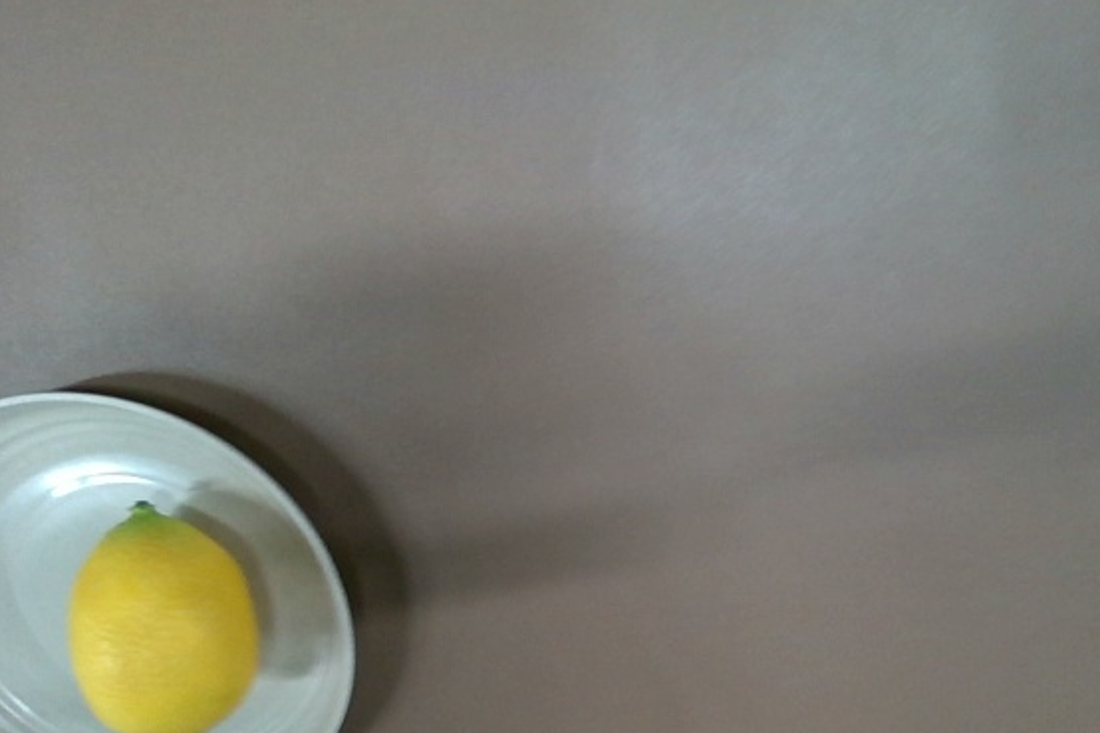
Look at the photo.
**Question:** Do you know how wide the lemon is? In cm, please.
**Answer:** About 6.9 cm.

**Question:** Taking depth into account, what's the distance between the lemon located at (163, 624) and the plate located at (32, 475)? In cm, please.
**Answer:** About 8.9 cm.

**Question:** distance camera the lemon
In cm, please.
**Answer:** About 26.7 cm.

